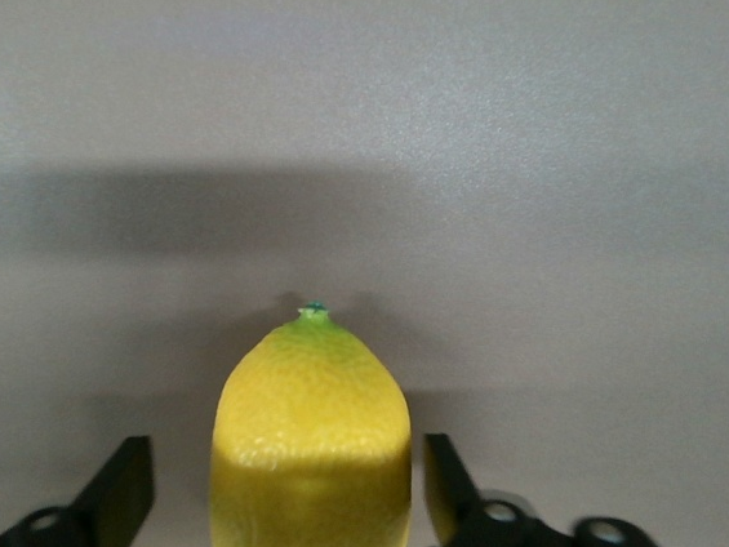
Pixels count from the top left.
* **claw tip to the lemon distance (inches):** 2
